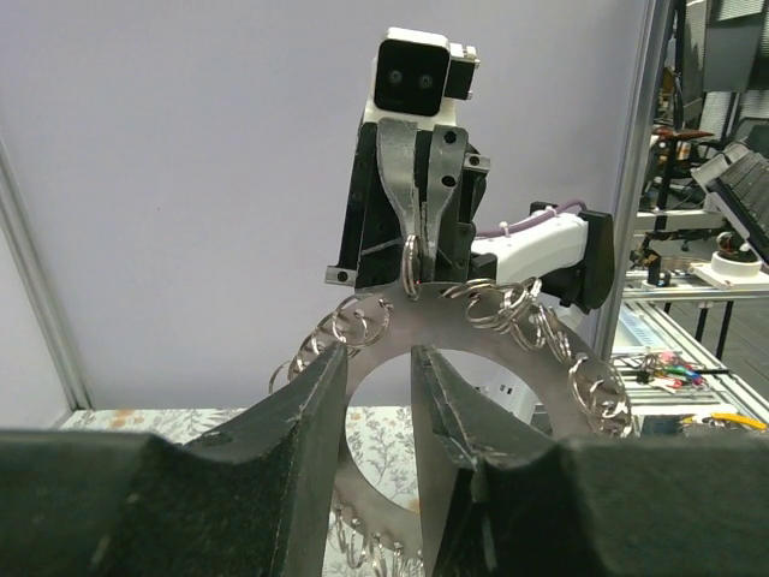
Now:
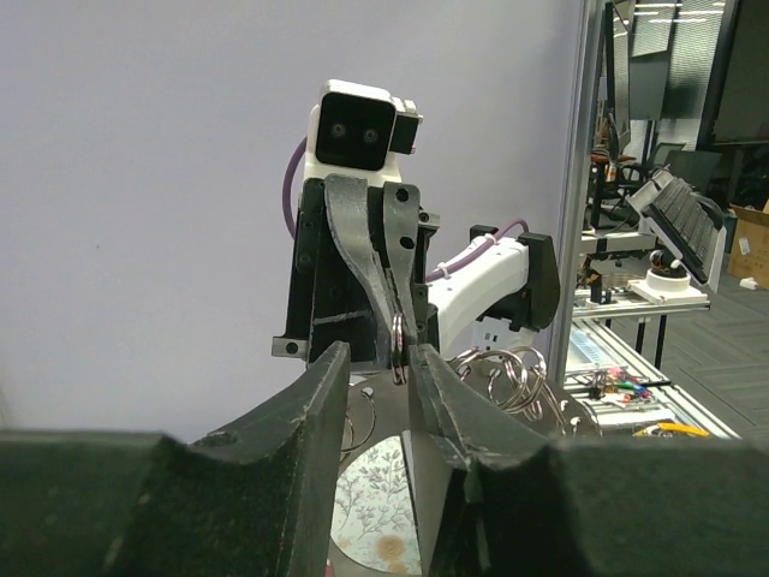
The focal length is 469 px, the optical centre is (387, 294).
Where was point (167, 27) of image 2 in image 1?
out of view
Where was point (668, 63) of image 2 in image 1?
[761, 27]
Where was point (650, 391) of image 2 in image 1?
[704, 378]
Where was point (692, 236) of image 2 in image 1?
[763, 214]
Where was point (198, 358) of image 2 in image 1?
[248, 319]
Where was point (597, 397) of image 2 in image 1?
[646, 381]
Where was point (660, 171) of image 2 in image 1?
[733, 144]
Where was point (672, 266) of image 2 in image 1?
[741, 249]
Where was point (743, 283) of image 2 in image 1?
out of view
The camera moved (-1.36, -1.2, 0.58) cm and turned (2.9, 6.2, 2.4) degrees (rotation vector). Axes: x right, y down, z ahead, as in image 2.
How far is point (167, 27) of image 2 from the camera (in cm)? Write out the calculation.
In image 1: out of view, so can't triangulate
Estimated depth ~ 64.9 cm
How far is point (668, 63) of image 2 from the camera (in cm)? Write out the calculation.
In image 1: (761, 27)
Lens distortion: small
Corrected for the turn = (761, 27) rotated by (-2.9, -6.2, -2.4) degrees = (667, 63)
Parallax in x = 667 - 668 = -1 px, too small to triangulate
Estimated depth ~ 431.3 cm
